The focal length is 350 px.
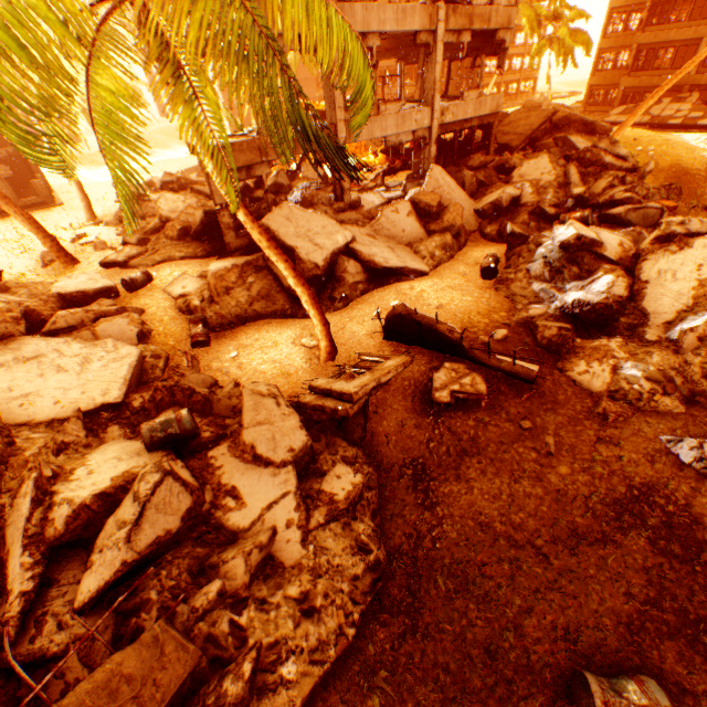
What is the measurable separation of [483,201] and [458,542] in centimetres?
1330

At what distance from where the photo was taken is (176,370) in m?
8.77

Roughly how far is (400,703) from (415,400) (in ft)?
15.5

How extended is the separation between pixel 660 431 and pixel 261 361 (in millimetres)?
8687

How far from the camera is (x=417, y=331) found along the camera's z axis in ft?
27.1

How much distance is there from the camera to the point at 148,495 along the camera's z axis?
4715mm

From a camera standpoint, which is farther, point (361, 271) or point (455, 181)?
point (455, 181)

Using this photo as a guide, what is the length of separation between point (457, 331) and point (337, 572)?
17.0ft

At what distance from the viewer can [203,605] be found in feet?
15.2

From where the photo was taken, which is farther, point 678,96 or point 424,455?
point 678,96

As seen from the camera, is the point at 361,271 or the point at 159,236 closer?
the point at 361,271

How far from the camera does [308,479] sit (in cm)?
624

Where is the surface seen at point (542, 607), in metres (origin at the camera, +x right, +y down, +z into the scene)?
(2.63, 3.52, 4.91)

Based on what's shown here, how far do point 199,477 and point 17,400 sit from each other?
459 cm

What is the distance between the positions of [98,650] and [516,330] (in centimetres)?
970

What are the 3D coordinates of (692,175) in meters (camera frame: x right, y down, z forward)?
(20.59, -10.85, 21.50)

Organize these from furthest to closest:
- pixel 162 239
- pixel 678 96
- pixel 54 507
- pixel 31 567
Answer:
pixel 678 96 > pixel 162 239 > pixel 54 507 > pixel 31 567

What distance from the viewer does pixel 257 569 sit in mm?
5066

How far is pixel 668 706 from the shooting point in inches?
148

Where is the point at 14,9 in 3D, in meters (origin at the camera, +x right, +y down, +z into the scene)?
(-3.18, -3.23, 3.32)

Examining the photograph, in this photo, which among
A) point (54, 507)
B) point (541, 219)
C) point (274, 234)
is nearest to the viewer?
point (54, 507)

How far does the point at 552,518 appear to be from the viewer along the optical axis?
5.72 m

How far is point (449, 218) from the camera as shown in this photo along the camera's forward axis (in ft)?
42.5
